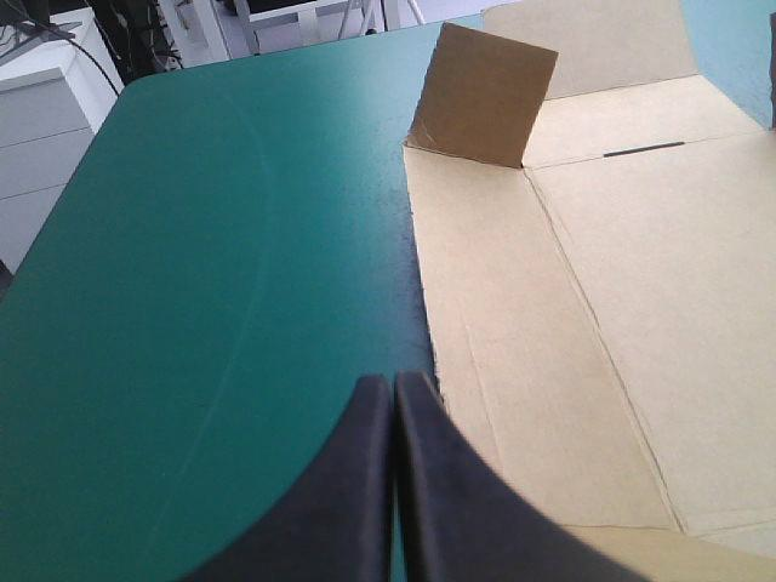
<question>I'm aiming for the box seen at (606, 304): left or right from here?</question>
<answer>right</answer>
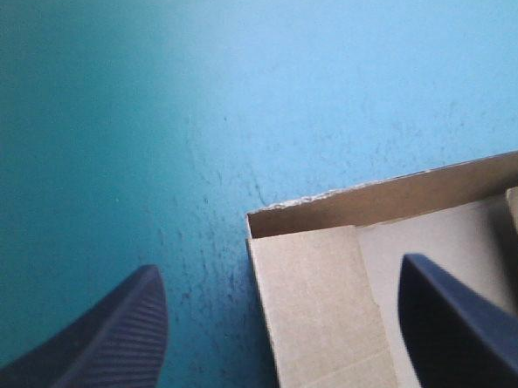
<question>I'm aiming for the bare teal-green cover seen at (130, 120): left or right from here?</question>
<answer>left</answer>
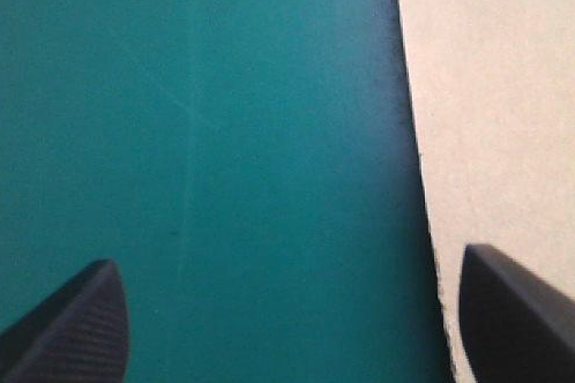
<question>I'm aiming for the board seen at (519, 127): left or right from here?</question>
<answer>right</answer>
